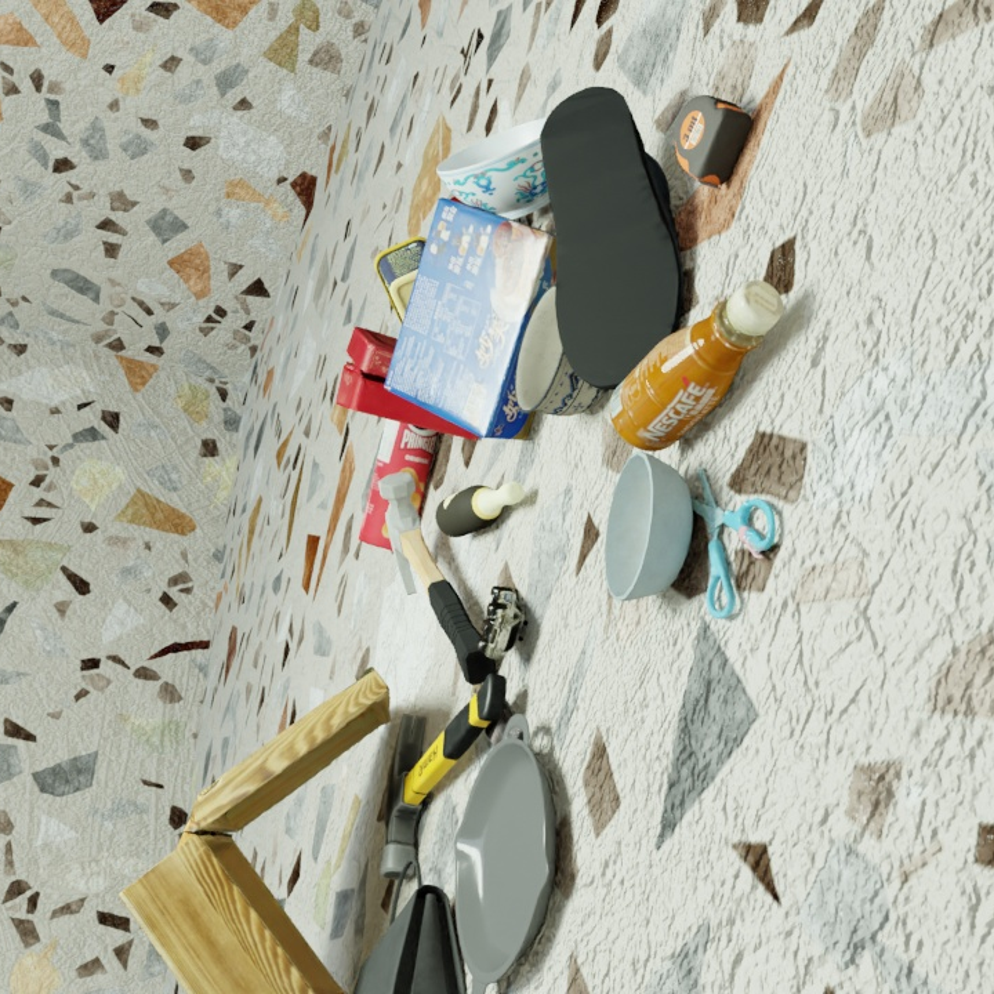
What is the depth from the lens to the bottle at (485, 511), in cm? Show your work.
Edges: (438, 526), (521, 485)
Physical size parallel to the image plane: about 9.3 cm
Size in the image = sqrt((521 - 438)^2 + (526 - 485)^2) = 93 px
Focal length: about 1270 px
Distance from the camera = focal length * physical size / size in the image = 1270 * 9.3 / 93 = 127.0 cm
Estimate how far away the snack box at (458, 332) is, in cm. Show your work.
Edges: (507, 219), (450, 423)
Physical size parallel to the image plane: about 21.0 cm
Size in the image = sqrt((507 - 450)^2 + (423 - 219)^2) = 212 px
Distance from the camera = focal length * physical size / size in the image = 1270 * 21.0 / 212 = 125.8 cm
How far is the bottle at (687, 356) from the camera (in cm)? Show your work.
Edges: (622, 439), (774, 287)
Physical size parallel to the image plane: about 14.7 cm
Size in the image = sqrt((774 - 622)^2 + (439 - 287)^2) = 215 px
Distance from the camera = focal length * physical size / size in the image = 1270 * 14.7 / 215 = 86.8 cm
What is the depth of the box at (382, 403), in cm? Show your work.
Edges: (335, 401), (477, 437)
Physical size parallel to the image plane: about 16.7 cm
Size in the image = sqrt((477 - 335)^2 + (437 - 401)^2) = 146 px
Distance from the camera = focal length * physical size / size in the image = 1270 * 16.7 / 146 = 145.3 cm
